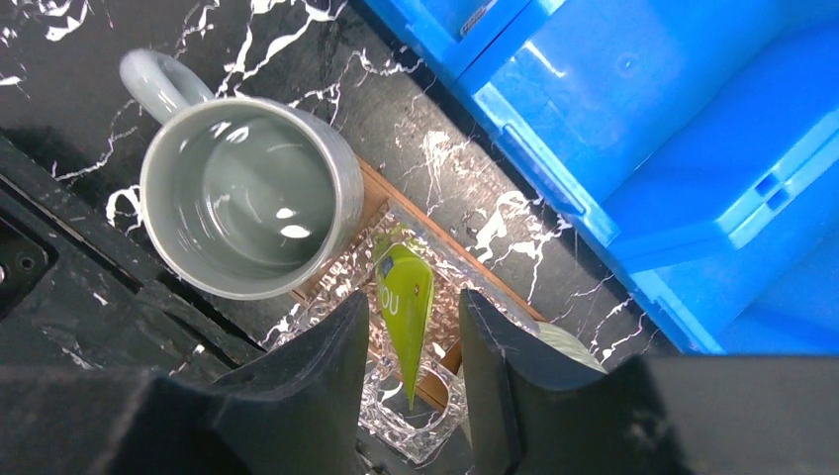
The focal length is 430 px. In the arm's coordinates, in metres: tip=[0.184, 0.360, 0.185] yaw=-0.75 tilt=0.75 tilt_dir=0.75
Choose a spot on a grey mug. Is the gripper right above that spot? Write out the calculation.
Grey mug: at (251, 185)
Going straight down, the gripper lands at: (395, 278)
Error right in the picture ~ -0.087 m
Error up in the picture ~ 0.038 m
Picture right, in the arm's axes = (cos(yaw), sin(yaw)) = (cos(-0.75), sin(-0.75)) = (0.732, -0.682)
Picture up, in the arm's axes = (-sin(yaw), cos(yaw)) = (0.682, 0.732)
Move = error right * picture right + error up * picture up = -0.087 * (0.732, -0.682) + 0.038 * (0.682, 0.732) = (-0.038, 0.087) m
New position = tip + move = (0.184, 0.360) + (-0.038, 0.087) = (0.146, 0.447) m
Distance to move = sqrt((-0.038)**2 + 0.087**2) = 0.095 m
Lined up (within 0.02 m)? 0.095 >= 0.02, so no
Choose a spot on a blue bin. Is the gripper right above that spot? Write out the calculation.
Blue bin: at (654, 104)
Going straight down, the gripper lands at: (395, 278)
Error right in the picture ~ 0.195 m
Error up in the picture ~ 0.098 m
Picture right, in the arm's axes = (cos(yaw), sin(yaw)) = (cos(-0.75), sin(-0.75)) = (0.732, -0.682)
Picture up, in the arm's axes = (-sin(yaw), cos(yaw)) = (0.682, 0.732)
Move = error right * picture right + error up * picture up = 0.195 * (0.732, -0.682) + 0.098 * (0.682, 0.732) = (0.210, -0.061) m
New position = tip + move = (0.184, 0.360) + (0.210, -0.061) = (0.394, 0.299) m
Distance to move = sqrt(0.210**2 + (-0.061)**2) = 0.219 m
Lined up (within 0.02 m)? 0.219 >= 0.02, so no
